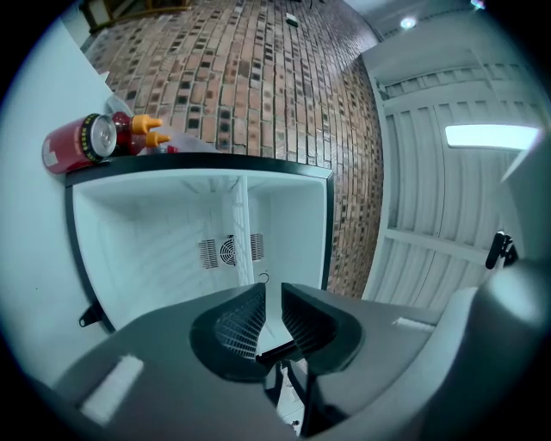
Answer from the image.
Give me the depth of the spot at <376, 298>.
About 62in.
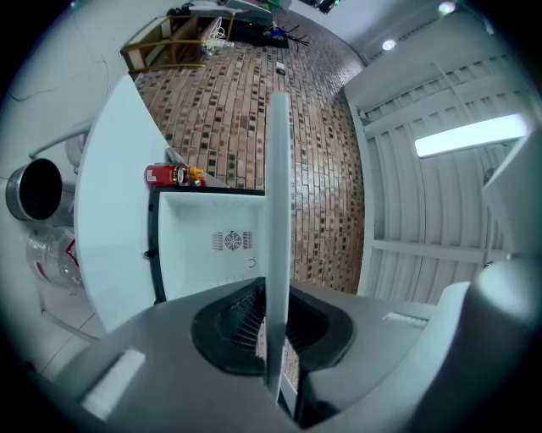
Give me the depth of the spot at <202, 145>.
About 26in.
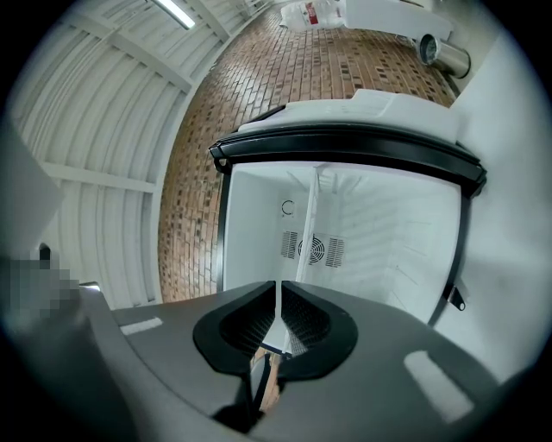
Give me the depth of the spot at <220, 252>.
About 10in.
